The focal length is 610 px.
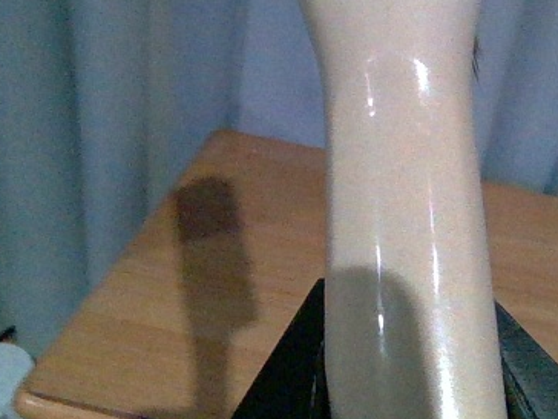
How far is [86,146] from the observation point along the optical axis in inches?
28.13

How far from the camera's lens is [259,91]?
0.729 m

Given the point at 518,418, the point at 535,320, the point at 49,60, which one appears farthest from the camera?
the point at 49,60

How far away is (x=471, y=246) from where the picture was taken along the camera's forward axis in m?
0.078

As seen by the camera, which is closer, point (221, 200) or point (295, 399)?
point (295, 399)

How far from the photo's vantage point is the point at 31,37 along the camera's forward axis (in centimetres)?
65.5

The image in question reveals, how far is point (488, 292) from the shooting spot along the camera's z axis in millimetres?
78

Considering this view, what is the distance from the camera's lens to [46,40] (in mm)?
663

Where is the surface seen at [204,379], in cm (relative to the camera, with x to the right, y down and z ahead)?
(-5.2, 12.2, 45.7)

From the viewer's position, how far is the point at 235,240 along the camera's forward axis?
1.920 ft

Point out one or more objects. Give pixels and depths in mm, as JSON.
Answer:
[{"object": "cream brush handle", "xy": [391, 22], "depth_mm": 86}, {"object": "wooden nightstand", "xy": [163, 315], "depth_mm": 509}]

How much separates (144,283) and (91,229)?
20.8 centimetres

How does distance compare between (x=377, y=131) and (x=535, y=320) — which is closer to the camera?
(x=377, y=131)

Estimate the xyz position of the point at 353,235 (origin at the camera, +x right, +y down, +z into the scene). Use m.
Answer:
(0.010, 0.003, 0.079)

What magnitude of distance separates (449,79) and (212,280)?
1.536 ft

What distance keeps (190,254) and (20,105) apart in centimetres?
28.5

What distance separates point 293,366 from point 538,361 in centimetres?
3.1

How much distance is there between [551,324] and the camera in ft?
1.718
